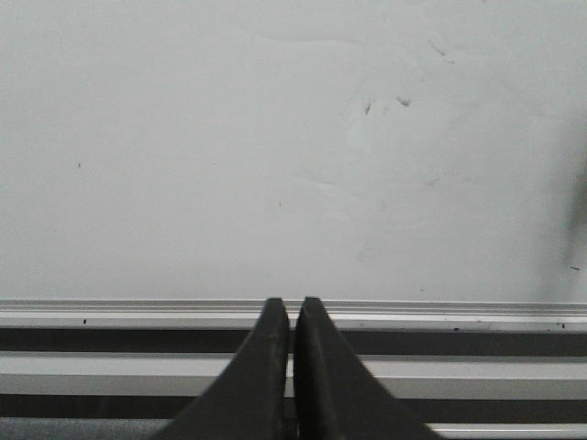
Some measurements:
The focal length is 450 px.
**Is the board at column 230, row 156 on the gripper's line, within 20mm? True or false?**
False.

